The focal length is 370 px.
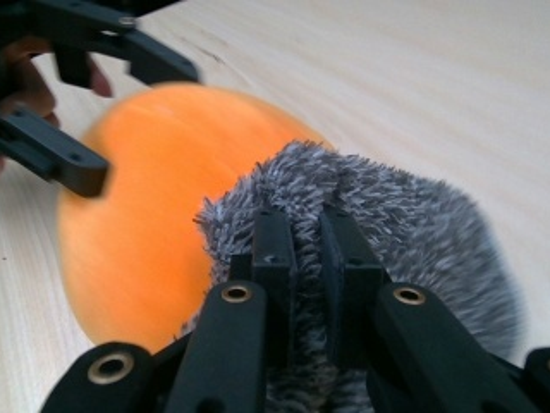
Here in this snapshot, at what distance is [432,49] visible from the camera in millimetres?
340

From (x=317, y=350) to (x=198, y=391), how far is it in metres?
0.04

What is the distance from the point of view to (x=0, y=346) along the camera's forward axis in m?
0.18

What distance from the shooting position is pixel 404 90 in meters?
0.30

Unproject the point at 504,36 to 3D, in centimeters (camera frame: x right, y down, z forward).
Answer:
(20.7, -15.3, 34.1)

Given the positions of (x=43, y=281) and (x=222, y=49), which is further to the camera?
(x=222, y=49)

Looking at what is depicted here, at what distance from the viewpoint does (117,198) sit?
0.447 ft

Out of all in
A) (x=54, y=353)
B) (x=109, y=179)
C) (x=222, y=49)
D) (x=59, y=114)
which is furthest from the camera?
(x=222, y=49)

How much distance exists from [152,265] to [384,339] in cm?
8.6

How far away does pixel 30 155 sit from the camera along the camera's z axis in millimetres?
136

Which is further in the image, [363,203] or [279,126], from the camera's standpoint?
[279,126]

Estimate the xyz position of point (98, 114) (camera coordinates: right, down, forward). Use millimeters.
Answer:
(-160, -84, 333)

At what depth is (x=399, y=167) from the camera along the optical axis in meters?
0.24

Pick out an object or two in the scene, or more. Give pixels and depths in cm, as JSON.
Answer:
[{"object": "grey fur", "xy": [415, 233], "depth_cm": 11.4}, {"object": "ball", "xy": [148, 214], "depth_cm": 13.1}]

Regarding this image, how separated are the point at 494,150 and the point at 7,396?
301mm

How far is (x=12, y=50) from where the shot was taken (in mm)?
180

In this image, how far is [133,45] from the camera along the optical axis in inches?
6.73

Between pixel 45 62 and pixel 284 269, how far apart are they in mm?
467
